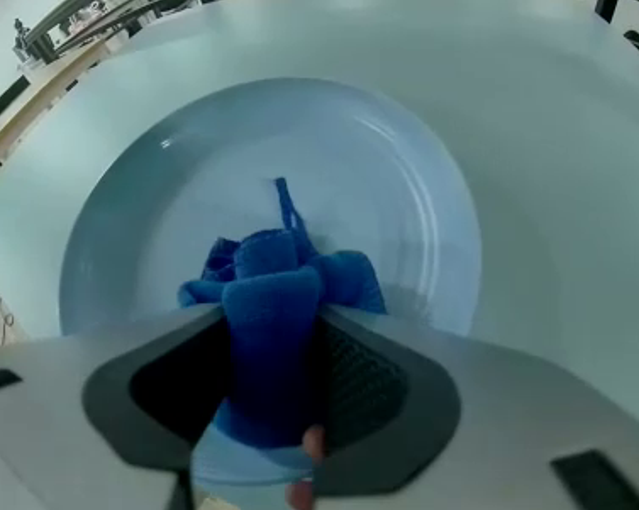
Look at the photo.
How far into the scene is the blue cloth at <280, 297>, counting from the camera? ~3.8 inches
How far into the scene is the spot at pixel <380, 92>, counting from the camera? ~8.0 inches
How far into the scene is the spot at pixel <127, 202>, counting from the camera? ~6.3 inches
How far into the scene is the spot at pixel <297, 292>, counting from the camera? ~3.9 inches
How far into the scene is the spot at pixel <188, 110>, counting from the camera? ~6.5 inches
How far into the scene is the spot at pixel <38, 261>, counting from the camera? ~6.7 inches
